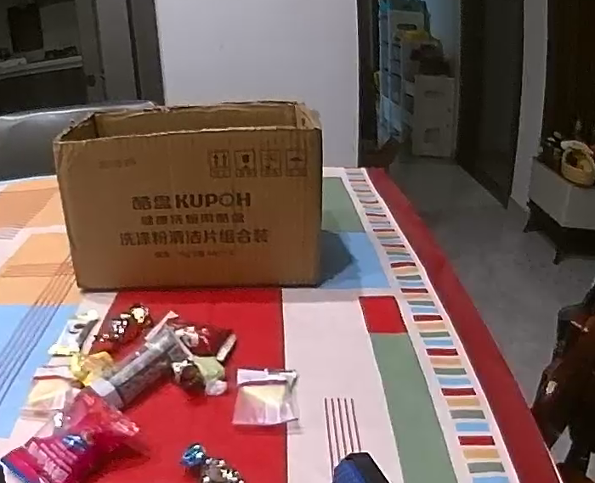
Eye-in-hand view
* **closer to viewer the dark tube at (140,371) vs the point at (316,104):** dark tube at (140,371)
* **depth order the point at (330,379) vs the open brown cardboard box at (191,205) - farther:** open brown cardboard box at (191,205)
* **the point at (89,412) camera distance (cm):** 30
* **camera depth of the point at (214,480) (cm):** 27
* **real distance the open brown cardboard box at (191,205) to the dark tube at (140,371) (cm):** 16
